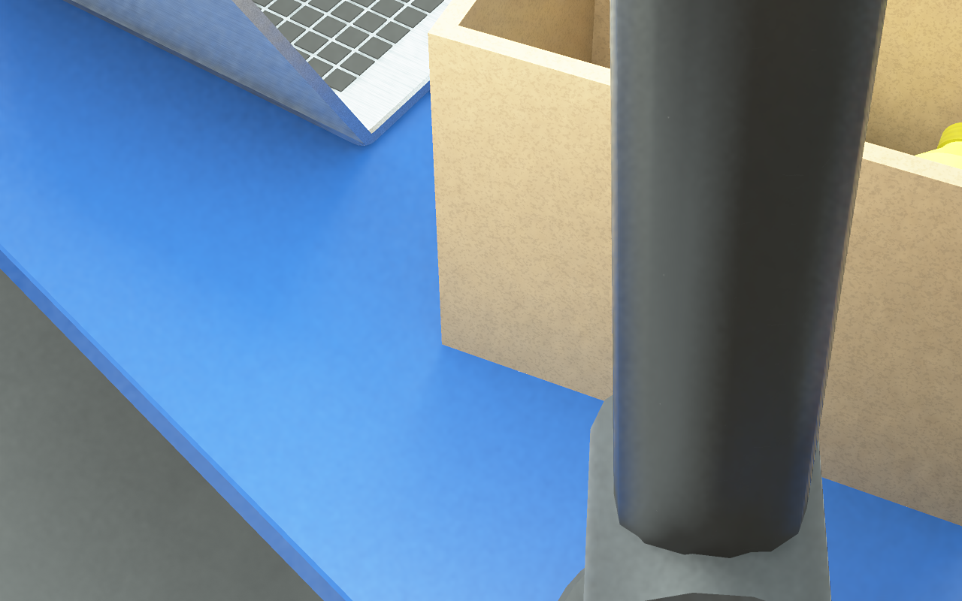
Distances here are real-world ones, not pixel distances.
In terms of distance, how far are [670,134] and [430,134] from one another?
0.56m

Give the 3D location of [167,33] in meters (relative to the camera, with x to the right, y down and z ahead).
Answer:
(-0.195, -0.167, 0.973)

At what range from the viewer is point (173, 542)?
71.83 inches

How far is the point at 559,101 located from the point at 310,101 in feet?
0.88

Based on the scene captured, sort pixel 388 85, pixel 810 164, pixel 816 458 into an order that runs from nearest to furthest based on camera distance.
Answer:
pixel 810 164, pixel 816 458, pixel 388 85

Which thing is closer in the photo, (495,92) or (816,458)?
(816,458)

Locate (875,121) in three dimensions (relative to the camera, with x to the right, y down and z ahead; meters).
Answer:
(0.220, -0.100, 0.871)

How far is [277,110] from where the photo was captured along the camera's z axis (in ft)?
3.26

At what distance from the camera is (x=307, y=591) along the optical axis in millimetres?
1780

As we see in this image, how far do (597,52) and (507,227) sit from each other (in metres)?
0.20

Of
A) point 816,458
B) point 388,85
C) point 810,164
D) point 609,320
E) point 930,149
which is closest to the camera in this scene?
point 810,164

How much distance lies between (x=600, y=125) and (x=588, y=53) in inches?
9.21

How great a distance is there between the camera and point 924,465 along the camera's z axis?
30.06 inches

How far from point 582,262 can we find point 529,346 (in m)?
0.08

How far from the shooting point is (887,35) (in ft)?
2.71

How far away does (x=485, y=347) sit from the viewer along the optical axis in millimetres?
850

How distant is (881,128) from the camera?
2.864ft

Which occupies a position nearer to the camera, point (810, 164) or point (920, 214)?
point (810, 164)

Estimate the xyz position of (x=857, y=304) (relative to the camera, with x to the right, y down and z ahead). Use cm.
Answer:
(17.0, 0.2, 70.4)

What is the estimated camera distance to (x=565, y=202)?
2.426 ft

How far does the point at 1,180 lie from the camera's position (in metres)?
0.95

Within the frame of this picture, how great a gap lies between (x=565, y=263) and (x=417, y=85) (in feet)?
0.86
